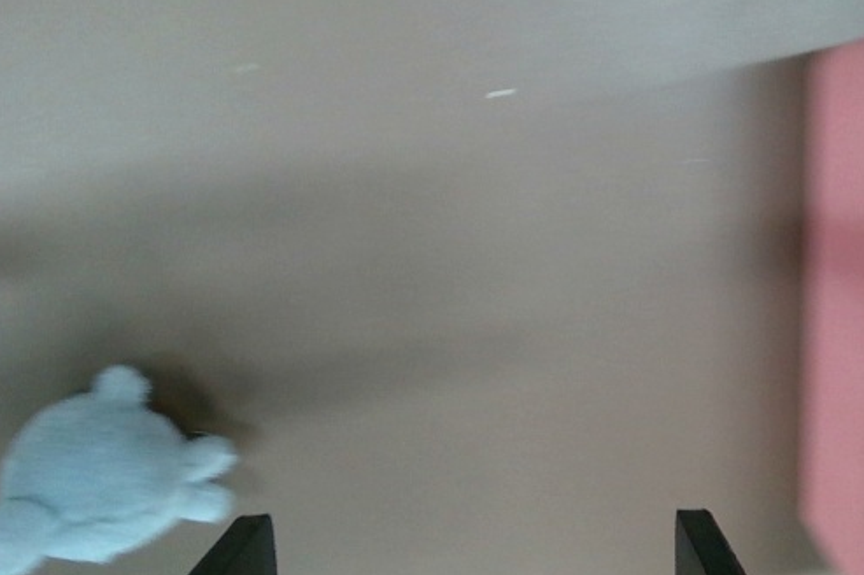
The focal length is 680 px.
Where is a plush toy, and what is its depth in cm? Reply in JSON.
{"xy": [99, 475], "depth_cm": 33.6}
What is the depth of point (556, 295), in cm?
38.7
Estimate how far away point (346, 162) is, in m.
0.361
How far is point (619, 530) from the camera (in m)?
0.429
